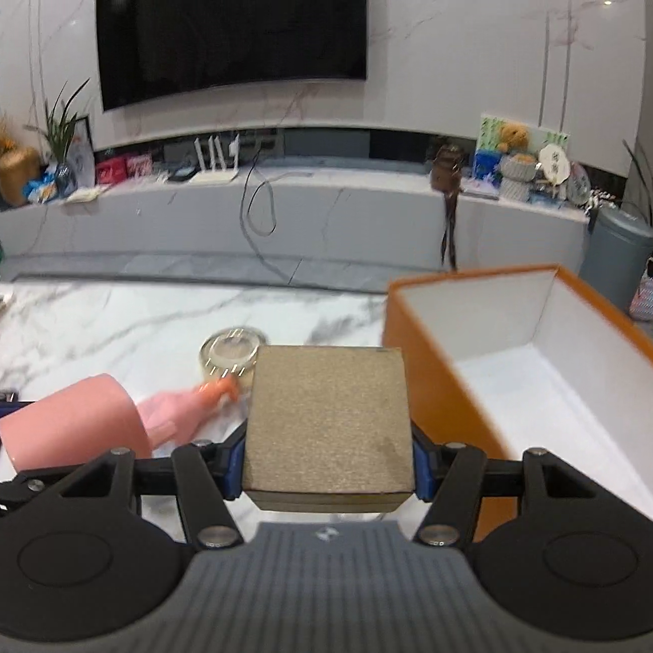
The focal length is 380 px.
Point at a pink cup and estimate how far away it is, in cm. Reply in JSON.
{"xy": [75, 422], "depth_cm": 12.7}
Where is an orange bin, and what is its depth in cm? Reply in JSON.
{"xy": [562, 372], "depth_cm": 37.2}
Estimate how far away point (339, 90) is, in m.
1.231
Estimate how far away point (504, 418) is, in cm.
33.5
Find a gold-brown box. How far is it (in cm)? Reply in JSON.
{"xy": [331, 427], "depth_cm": 12.0}
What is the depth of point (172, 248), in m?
1.496
